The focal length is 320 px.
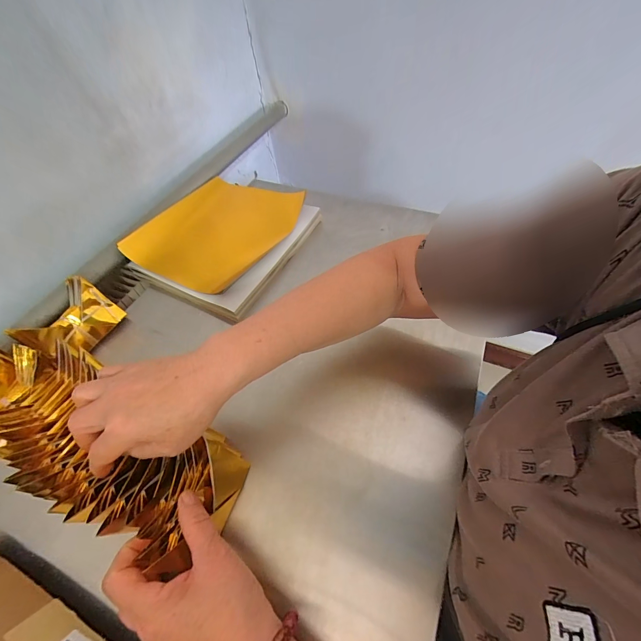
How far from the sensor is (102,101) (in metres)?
0.455

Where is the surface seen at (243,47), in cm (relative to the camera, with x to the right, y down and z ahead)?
(-15.2, -54.2, 62.9)

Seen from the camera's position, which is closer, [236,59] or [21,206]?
[21,206]

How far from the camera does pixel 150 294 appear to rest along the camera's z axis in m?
0.511

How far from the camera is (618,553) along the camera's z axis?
0.152 meters

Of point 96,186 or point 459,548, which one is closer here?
point 459,548

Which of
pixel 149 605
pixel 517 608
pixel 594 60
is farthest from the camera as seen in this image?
pixel 594 60

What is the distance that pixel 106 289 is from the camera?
0.506m

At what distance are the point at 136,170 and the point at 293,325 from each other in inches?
18.38

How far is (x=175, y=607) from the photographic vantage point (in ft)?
0.717

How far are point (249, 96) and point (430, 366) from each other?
0.731m

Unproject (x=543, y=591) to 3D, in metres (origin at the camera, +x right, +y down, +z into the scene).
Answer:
(0.129, 0.157, 0.183)

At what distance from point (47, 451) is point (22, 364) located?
113 mm

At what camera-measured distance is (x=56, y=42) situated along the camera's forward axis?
38.5 centimetres

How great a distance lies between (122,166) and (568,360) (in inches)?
25.37

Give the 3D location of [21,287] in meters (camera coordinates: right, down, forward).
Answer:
(-0.413, -0.045, 0.438)

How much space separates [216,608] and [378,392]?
0.319 metres

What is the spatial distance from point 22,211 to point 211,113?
52.7 centimetres

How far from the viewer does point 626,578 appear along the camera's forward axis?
0.143 m

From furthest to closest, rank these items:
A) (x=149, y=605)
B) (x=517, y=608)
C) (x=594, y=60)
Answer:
(x=594, y=60)
(x=149, y=605)
(x=517, y=608)

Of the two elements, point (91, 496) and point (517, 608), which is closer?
point (517, 608)

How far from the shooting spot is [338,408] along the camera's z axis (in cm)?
47.7

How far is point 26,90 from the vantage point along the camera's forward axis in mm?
380
